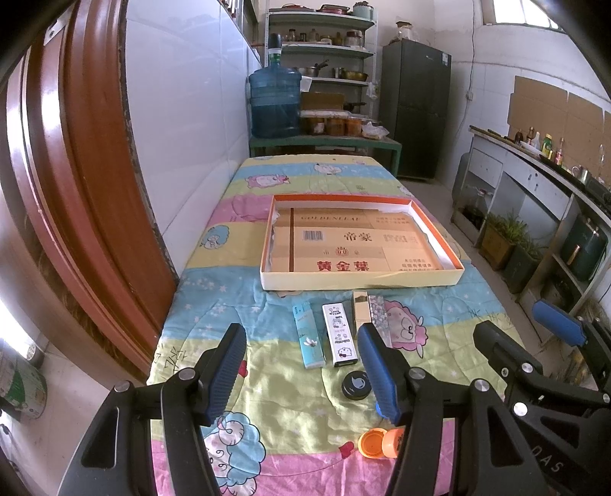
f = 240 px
the spot at (454, 171) camera range = 188 cm.
camera depth of the spot at (166, 368) = 21 cm.
the spot at (445, 303) depth value = 29 cm.
true distance the spot at (454, 171) to the spot at (388, 110) = 91 cm.
the spot at (423, 225) to the spot at (445, 303) dist = 19 cm.
the spot at (324, 91) depth from viewpoint = 184 cm.
